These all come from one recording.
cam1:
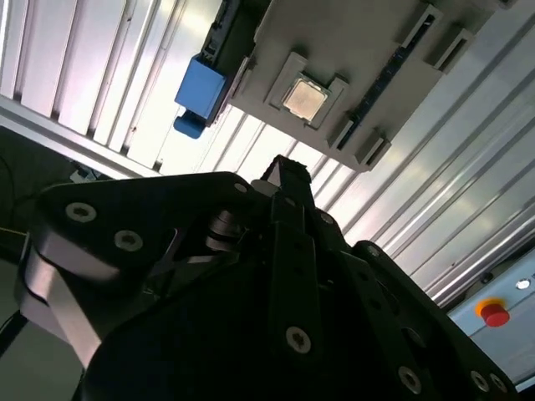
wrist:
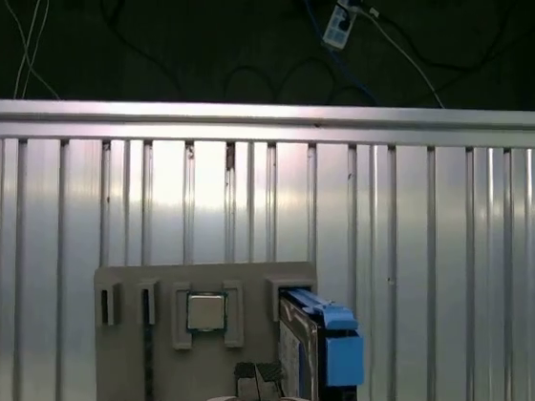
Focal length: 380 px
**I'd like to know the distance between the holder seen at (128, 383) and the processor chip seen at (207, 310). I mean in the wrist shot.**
0.102 m

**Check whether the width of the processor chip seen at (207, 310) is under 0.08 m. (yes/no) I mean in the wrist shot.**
yes

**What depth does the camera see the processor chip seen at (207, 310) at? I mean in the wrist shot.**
0.341 m

